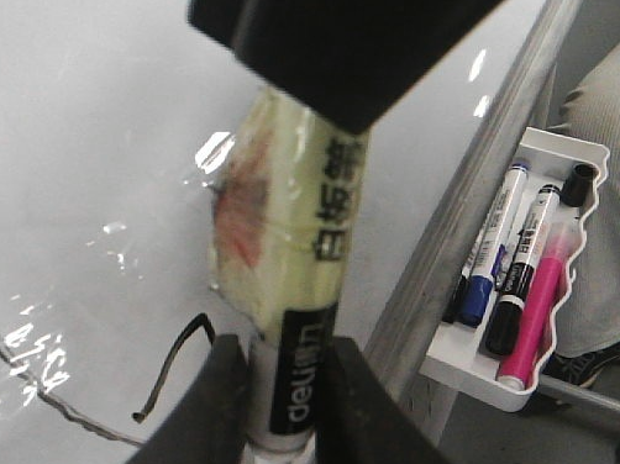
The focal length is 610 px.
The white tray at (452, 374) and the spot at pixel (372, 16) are 34.0 cm apart.
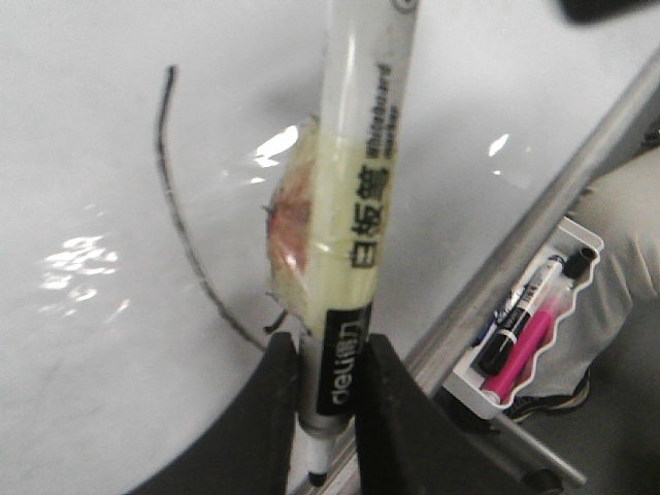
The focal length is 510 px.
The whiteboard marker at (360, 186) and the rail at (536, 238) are 22.1 cm apart.
